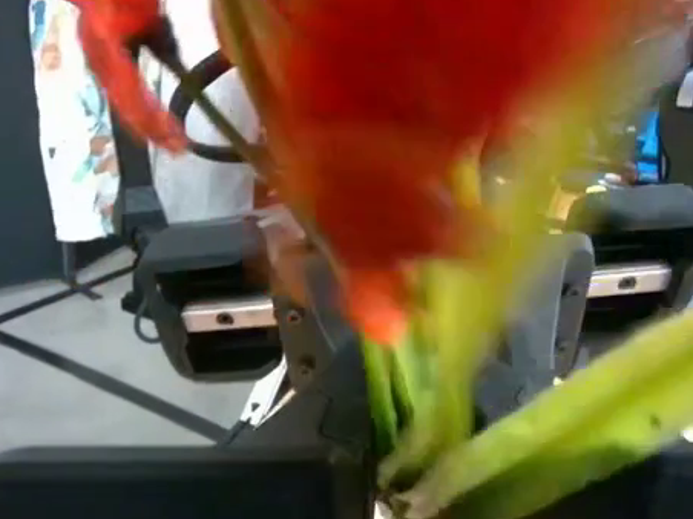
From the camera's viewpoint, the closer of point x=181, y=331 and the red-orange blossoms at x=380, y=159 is the red-orange blossoms at x=380, y=159.
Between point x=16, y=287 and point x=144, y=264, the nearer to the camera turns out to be point x=144, y=264.
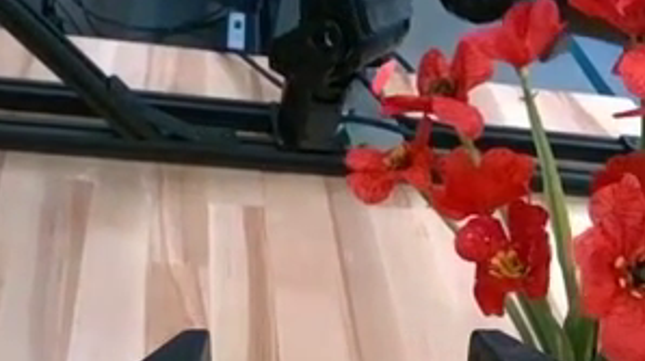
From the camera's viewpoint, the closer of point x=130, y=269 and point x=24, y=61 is point x=130, y=269.
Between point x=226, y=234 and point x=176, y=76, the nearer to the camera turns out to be point x=226, y=234.
